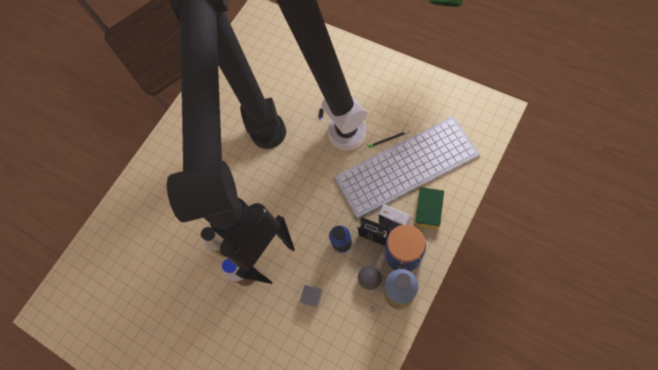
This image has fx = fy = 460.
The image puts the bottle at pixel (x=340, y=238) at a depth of 105.1 centimetres.
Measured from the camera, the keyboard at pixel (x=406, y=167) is 118.3 centimetres away.
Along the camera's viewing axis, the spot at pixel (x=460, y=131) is 120.3 centimetres out.
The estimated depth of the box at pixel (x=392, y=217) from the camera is 108.1 centimetres.
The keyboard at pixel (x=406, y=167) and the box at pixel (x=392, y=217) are 16.8 centimetres apart.
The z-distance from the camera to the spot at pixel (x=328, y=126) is 122.9 centimetres.
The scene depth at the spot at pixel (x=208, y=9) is 74.3 centimetres.
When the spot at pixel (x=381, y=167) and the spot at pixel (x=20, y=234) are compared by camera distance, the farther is the spot at pixel (x=20, y=234).
